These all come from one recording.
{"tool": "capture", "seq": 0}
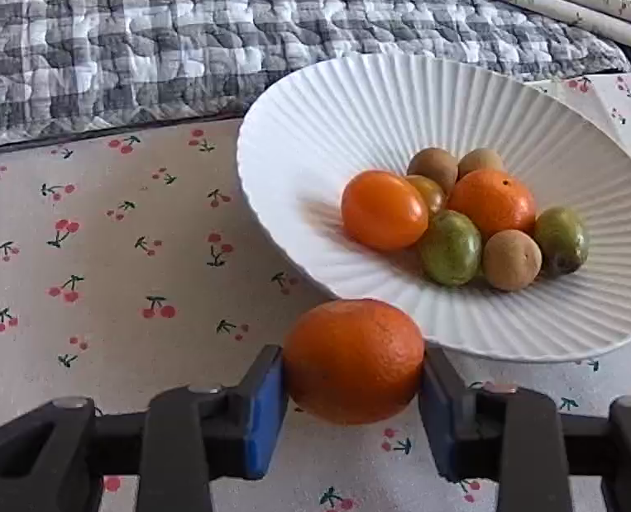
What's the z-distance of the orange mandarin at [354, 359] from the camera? Approx. 14.1 cm.
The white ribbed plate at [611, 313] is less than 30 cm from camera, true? Yep.
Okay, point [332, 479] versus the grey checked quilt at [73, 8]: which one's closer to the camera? Point [332, 479].
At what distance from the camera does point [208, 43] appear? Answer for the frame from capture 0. Approx. 34.3 cm.
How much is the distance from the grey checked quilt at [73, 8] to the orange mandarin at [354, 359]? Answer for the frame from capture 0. Approx. 29.5 cm.
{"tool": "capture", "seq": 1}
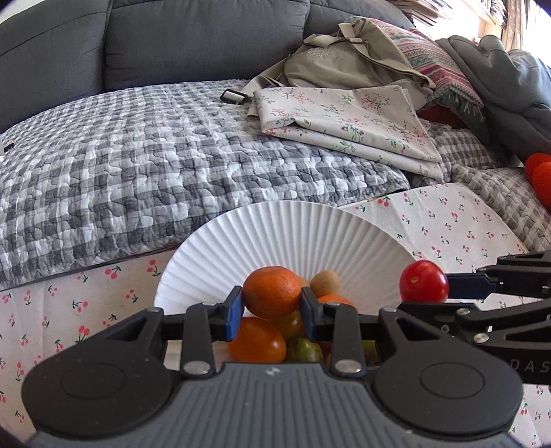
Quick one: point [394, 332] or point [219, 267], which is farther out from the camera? Point [219, 267].
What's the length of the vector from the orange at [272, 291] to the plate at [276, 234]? Approx. 8.9 cm.
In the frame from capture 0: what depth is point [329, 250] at Approx. 24.6 cm.
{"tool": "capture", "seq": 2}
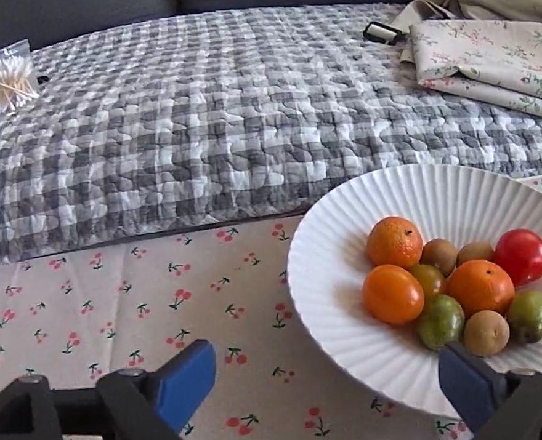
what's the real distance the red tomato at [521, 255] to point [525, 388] Approx. 21.1 cm.
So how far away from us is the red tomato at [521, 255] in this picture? Approx. 26.1 cm.
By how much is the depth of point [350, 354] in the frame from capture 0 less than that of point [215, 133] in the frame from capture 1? 15.8 cm.
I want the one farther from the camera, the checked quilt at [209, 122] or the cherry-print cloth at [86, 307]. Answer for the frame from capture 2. The checked quilt.
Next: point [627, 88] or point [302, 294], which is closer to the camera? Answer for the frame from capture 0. Point [302, 294].
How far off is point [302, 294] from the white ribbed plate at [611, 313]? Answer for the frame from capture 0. Approx. 13.3 cm.
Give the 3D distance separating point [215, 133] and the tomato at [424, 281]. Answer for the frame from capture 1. Approx. 27.7 cm.
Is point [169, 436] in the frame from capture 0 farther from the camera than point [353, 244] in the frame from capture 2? Nope.
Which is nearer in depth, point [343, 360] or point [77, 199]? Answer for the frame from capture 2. Point [343, 360].
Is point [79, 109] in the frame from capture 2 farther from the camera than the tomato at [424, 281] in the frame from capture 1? Yep.
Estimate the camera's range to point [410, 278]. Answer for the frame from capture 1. Approx. 14.8 cm.
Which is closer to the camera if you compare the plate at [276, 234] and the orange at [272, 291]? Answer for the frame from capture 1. The orange.
